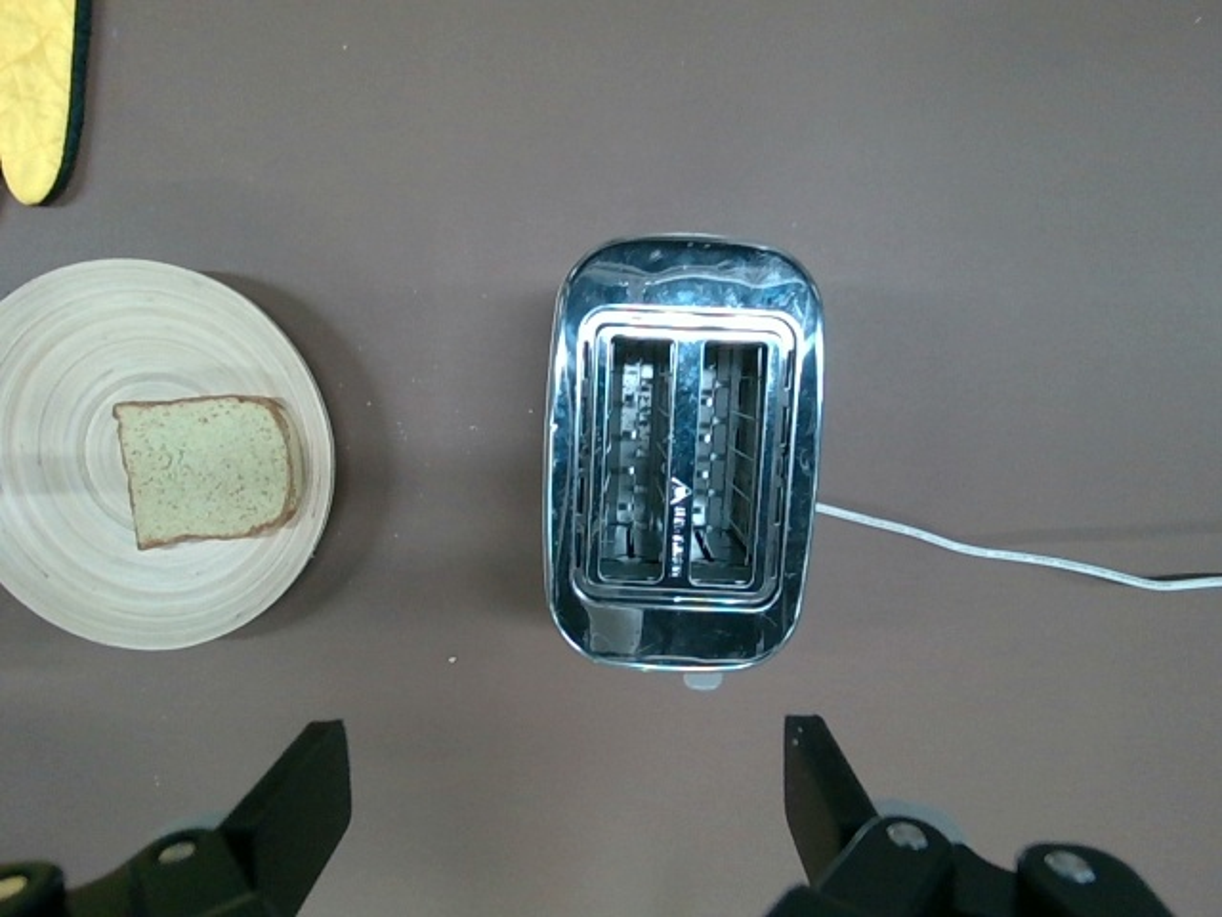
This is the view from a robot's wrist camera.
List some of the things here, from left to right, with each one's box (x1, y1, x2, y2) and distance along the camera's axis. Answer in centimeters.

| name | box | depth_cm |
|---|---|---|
| white round plate | [0, 260, 334, 650] | 56.6 |
| bread slice | [113, 395, 302, 550] | 56.8 |
| chrome toaster | [544, 235, 823, 672] | 41.2 |

